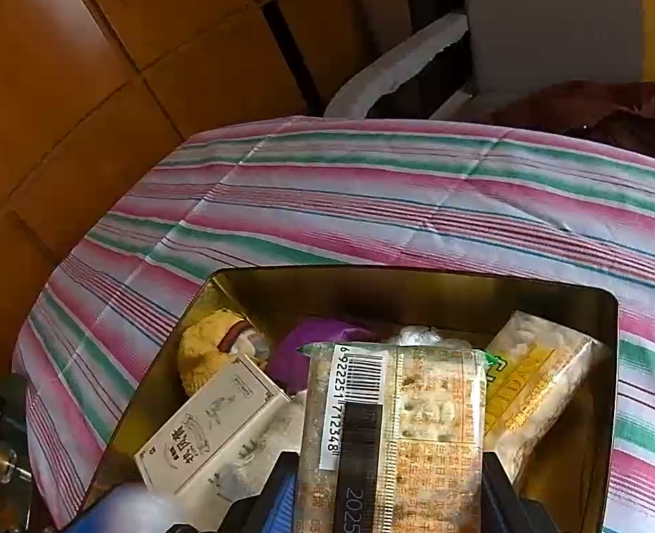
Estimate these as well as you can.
(1) Is the spot at pixel (568, 147) set back farther from the camera than the spot at pixel (395, 161)? Yes or no?
Solution: no
(2) Please determine how far apart the spot at pixel (524, 75) and the spot at pixel (417, 355) are. [centimetres]
Solution: 88.9 centimeters
(3) How far from the camera would you say the spot at pixel (524, 75) is, in centimetres?
Solution: 77.8 centimeters
(4) distance the spot at pixel (568, 147) and the spot at pixel (305, 213)
[centimetres]
Solution: 25.5 centimeters
(5) Check which of the spot at pixel (305, 213) and the spot at pixel (446, 415) is farther from the camera.
Solution: the spot at pixel (305, 213)
(6) Along the viewing direction, how far away is the spot at pixel (417, 355), in centimetres?
Solution: 11.1 centimeters
